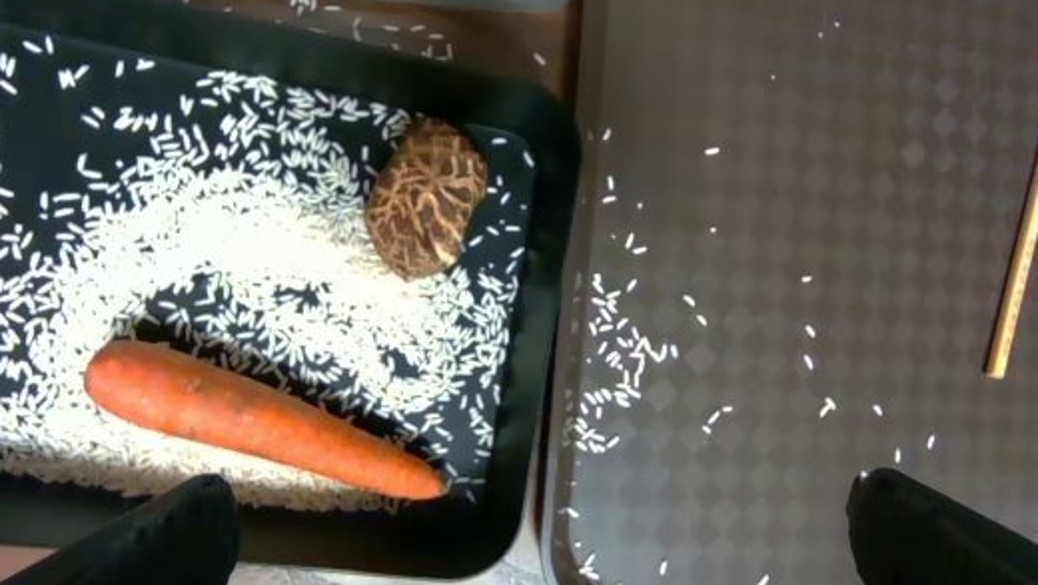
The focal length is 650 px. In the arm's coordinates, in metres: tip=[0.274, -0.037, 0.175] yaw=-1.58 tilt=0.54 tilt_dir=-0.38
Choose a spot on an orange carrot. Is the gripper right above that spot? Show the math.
Orange carrot: at (152, 386)
Going straight down, the gripper lands at: (451, 376)
Error right in the picture ~ -0.107 m
Error up in the picture ~ 0.001 m
Picture right, in the arm's axes = (cos(yaw), sin(yaw)) = (cos(-1.58), sin(-1.58)) = (-0.009, -1.000)
Picture up, in the arm's axes = (-sin(yaw), cos(yaw)) = (1.000, -0.009)
Move = error right * picture right + error up * picture up = -0.107 * (-0.009, -1.000) + 0.001 * (1.000, -0.009) = (0.002, 0.107) m
Goal = tip + move = (0.274, -0.037) + (0.002, 0.107) = (0.276, 0.070) m
Distance to move = sqrt(0.002**2 + 0.107**2) = 0.107 m
Lined up (within 0.02 m)? 0.107 >= 0.02, so no
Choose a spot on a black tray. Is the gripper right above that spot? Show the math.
Black tray: at (446, 538)
Going straight down, the gripper lands at: (451, 376)
Error right in the picture ~ -0.001 m
Error up in the picture ~ -0.065 m
Picture right, in the arm's axes = (cos(yaw), sin(yaw)) = (cos(-1.58), sin(-1.58)) = (-0.009, -1.000)
Picture up, in the arm's axes = (-sin(yaw), cos(yaw)) = (1.000, -0.009)
Move = error right * picture right + error up * picture up = -0.001 * (-0.009, -1.000) + (-0.065) * (1.000, -0.009) = (-0.065, 0.002) m
Goal = tip + move = (0.274, -0.037) + (-0.065, 0.002) = (0.209, -0.035) m
Distance to move = sqrt((-0.065)**2 + 0.002**2) = 0.065 m
Lined up (within 0.02 m)? 0.065 >= 0.02, so no
